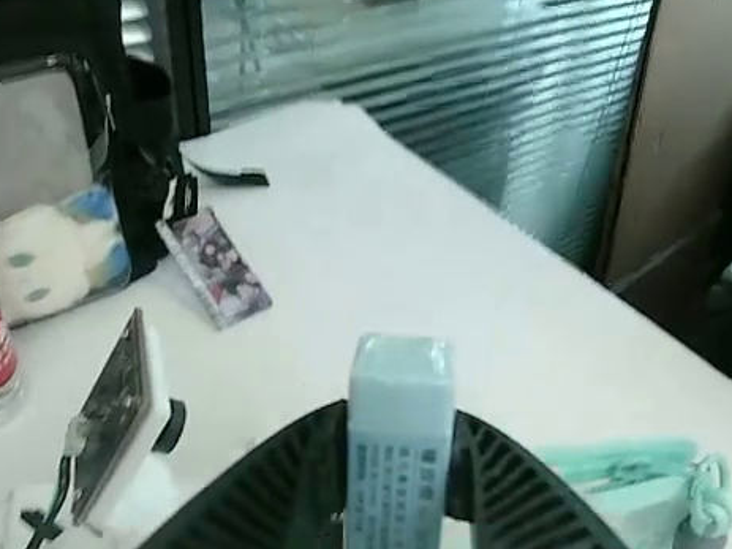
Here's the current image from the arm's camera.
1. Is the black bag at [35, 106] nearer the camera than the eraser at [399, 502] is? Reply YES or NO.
NO
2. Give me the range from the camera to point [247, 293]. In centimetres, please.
60.3 centimetres
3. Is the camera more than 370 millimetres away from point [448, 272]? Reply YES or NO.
YES
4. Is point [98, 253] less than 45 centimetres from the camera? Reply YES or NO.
NO
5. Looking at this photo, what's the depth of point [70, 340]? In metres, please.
0.560 metres
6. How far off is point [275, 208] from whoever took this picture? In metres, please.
0.708 metres
